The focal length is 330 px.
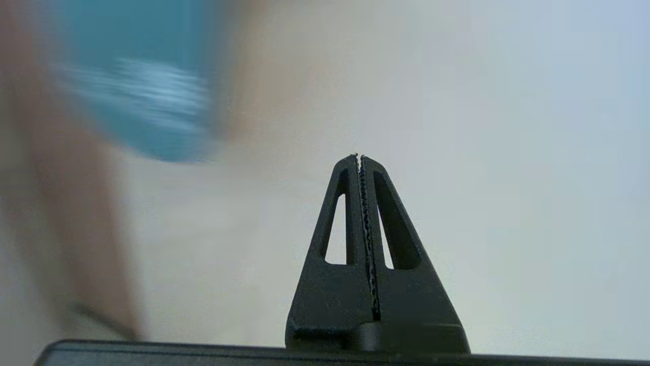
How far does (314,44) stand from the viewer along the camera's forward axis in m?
0.17

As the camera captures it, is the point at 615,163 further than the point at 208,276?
No

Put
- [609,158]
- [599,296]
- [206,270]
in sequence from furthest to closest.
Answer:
1. [206,270]
2. [599,296]
3. [609,158]

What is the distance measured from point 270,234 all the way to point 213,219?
0.169ft

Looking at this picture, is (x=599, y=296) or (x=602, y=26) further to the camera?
(x=599, y=296)

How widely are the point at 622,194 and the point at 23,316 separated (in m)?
0.94

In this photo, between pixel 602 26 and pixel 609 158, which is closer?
pixel 602 26

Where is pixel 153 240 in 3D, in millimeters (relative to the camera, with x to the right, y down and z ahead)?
(-173, 54, 321)

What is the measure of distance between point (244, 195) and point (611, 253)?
0.25m

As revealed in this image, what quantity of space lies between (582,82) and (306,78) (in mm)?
136

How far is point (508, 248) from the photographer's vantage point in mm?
221

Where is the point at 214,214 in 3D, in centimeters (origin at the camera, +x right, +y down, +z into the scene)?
(-9.3, 2.4, 26.8)

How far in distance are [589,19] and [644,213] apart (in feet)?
0.40

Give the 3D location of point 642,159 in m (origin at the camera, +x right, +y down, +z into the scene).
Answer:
(0.164, -0.014, 0.166)

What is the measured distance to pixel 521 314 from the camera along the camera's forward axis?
259mm

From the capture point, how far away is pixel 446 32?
0.15 m

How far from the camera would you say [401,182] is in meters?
0.21

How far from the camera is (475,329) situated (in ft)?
0.93

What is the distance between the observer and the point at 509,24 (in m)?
0.14

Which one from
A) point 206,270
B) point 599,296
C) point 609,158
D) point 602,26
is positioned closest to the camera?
point 602,26

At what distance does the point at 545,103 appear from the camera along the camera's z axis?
0.525 feet

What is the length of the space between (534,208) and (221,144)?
20.8 centimetres

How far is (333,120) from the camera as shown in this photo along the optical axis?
0.632 feet
